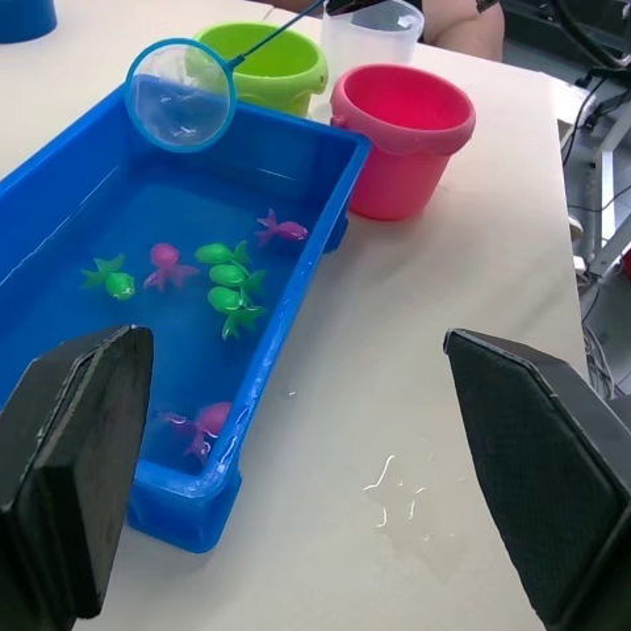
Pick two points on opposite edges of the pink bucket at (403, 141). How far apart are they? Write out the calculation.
Actual span: about 12.8 cm
Opposite edges: (403, 66), (403, 218)
Span in pixels = 218 - 66 = 152 px
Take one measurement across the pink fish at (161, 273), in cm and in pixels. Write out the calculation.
Actual span: about 3.0 cm
Opposite edges: (149, 287), (179, 255)
Span in pixels = sqrt((179 - 149)^2 + (287 - 255)^2) = 44 px
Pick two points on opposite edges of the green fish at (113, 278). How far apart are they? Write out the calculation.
Actual span: about 3.0 cm
Opposite edges: (83, 285), (131, 275)
Span in pixels = sqrt((131 - 83)^2 + (285 - 275)^2) = 49 px
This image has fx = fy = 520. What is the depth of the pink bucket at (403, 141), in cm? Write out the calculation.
Distance = focal length * actual span / span in pixels = 520 * 12.8 / 152 = 43.8 cm
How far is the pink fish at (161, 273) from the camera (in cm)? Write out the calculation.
Distance = focal length * actual span / span in pixels = 520 * 3.0 / 44 = 35.5 cm
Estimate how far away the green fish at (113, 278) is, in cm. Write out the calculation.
Distance = focal length * actual span / span in pixels = 520 * 3.0 / 49 = 31.8 cm
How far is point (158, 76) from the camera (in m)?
0.35
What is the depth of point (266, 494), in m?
0.26
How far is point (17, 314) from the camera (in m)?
0.29
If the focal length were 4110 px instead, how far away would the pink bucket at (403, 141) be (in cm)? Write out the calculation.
Distance = focal length * actual span / span in pixels = 4110 * 12.8 / 152 = 346.1 cm
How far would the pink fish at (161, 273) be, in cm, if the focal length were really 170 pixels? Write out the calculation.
Distance = focal length * actual span / span in pixels = 170 * 3.0 / 44 = 11.6 cm
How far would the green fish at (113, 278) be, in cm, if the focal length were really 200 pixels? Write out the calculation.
Distance = focal length * actual span / span in pixels = 200 * 3.0 / 49 = 12.2 cm
